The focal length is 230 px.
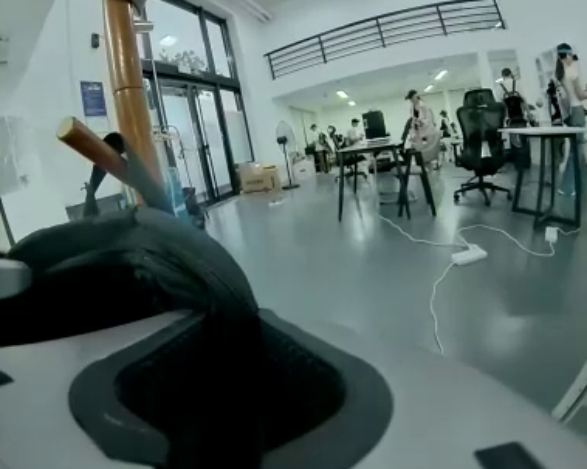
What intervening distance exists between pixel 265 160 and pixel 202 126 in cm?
177.9

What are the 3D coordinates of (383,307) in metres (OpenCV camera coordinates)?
(0.482, 0.388, 1.263)

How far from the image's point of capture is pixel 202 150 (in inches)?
153.68

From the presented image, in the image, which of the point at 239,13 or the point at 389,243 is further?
the point at 239,13

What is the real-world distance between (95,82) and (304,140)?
488.6 centimetres

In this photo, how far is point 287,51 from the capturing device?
487.8cm

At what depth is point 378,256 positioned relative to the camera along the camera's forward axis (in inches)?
69.70

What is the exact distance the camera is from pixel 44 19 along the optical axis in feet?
2.118

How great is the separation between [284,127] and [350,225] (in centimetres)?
306.5

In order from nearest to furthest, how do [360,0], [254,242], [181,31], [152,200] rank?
[152,200], [254,242], [181,31], [360,0]

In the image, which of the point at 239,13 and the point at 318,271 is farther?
the point at 239,13

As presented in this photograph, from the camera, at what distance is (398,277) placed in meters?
1.474

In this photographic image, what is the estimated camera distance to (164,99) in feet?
9.844

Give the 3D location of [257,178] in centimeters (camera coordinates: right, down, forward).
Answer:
(-71.1, -114.3, 468.9)

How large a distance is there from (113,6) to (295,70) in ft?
20.629

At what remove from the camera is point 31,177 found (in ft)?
3.766

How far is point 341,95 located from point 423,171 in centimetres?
420.7

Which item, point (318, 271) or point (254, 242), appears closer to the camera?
point (318, 271)

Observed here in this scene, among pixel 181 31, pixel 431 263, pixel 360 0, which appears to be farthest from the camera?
pixel 360 0

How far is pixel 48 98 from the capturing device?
50.21 inches

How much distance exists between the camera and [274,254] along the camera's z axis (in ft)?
6.808

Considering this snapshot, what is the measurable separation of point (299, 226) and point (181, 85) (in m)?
3.292

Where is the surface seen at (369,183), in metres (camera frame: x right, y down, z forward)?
(1.316, -0.840, 4.000)
